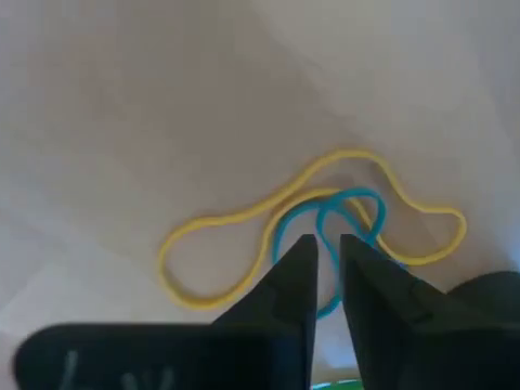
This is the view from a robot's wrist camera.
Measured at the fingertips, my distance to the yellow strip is 6.2 centimetres.
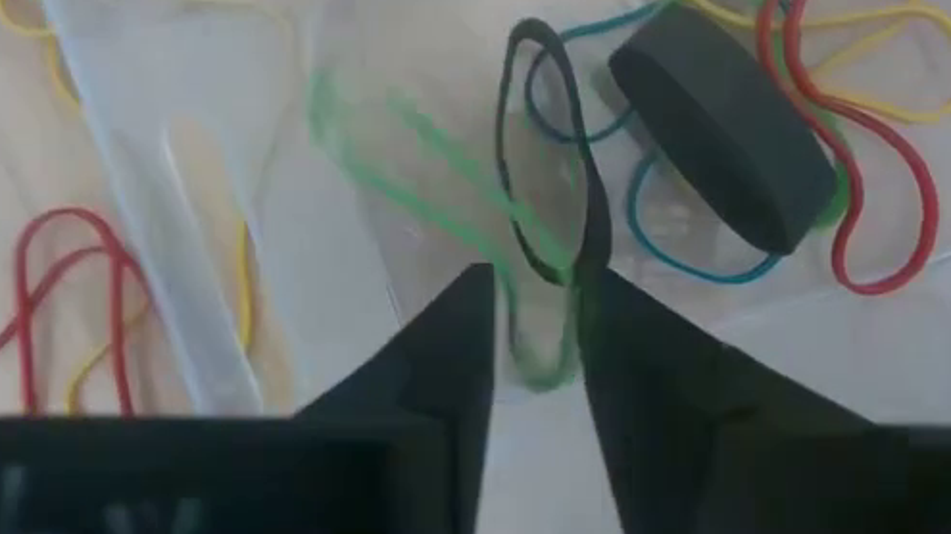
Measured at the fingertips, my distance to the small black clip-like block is 5.9 centimetres.
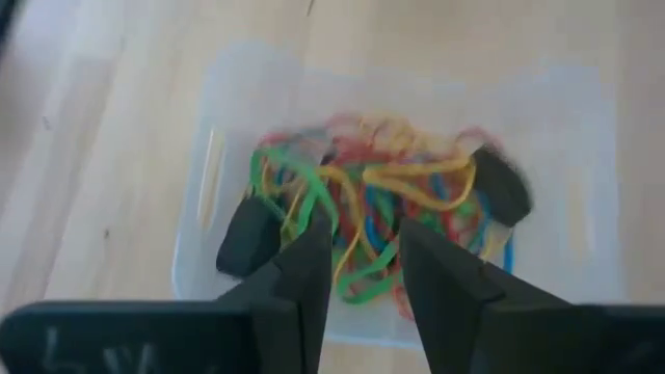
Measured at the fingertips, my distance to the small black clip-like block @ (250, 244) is 9.3 centimetres.
